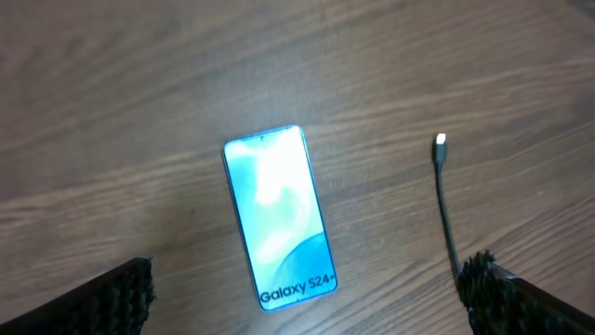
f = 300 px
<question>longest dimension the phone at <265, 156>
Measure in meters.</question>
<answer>0.157</answer>
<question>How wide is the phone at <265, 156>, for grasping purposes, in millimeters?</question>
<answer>74</answer>
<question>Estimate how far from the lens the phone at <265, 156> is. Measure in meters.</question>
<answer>0.278</answer>
